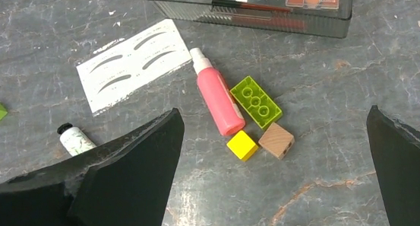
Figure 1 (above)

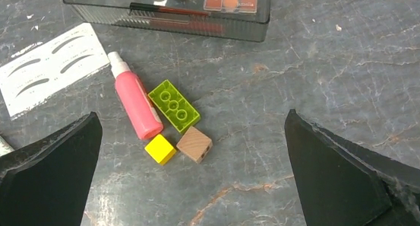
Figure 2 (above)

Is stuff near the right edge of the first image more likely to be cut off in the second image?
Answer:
no
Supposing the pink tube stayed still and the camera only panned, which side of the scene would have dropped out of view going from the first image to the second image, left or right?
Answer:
left
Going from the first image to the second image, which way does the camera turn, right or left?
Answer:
right
